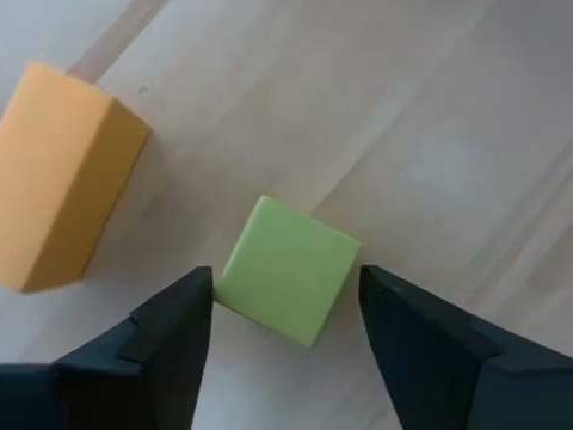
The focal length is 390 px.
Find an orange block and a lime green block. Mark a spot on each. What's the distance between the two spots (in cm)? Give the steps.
Orange block: at (57, 161), depth ≈ 10.7 cm
Lime green block: at (294, 256), depth ≈ 9.7 cm
Gap across the image ≈ 6.9 cm
Depth gap = 10.7 − 9.7 = 1.0 cm
Total distance = √(gap across the image² + depth gap²) = √(6.9² + 1.0²) = 7.0 cm
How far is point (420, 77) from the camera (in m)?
0.126
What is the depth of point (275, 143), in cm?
12.9
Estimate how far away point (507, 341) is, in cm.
6.4
